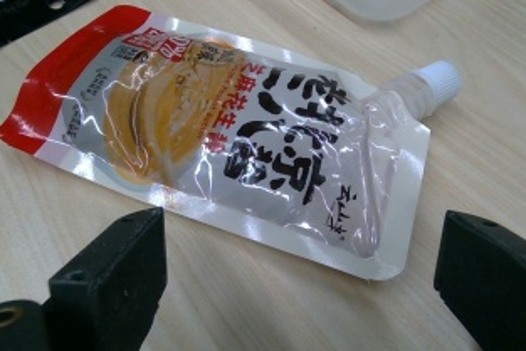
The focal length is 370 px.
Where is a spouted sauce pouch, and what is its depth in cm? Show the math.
Position in the image: (229, 133)
Edge pixels: (43, 62), (423, 175)
Size in the image = sqrt((423 - 43)^2 + (175 - 62)^2) = 396 px
Physical size ≈ 16.2 cm
Depth = focal length * physical size / size in the image = 370 * 16.2 / 396 = 15.1 cm
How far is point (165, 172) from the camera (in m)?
0.139
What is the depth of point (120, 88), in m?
0.147
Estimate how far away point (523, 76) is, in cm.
17.4
